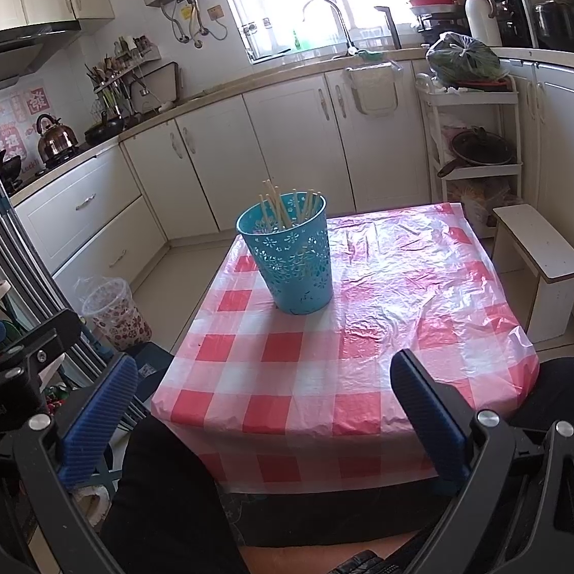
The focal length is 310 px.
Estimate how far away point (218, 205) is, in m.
1.62
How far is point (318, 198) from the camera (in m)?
0.46
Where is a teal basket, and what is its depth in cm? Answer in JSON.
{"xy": [290, 259], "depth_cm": 43.0}
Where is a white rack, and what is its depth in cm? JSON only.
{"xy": [455, 98], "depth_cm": 78.5}
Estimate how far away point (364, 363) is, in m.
0.38
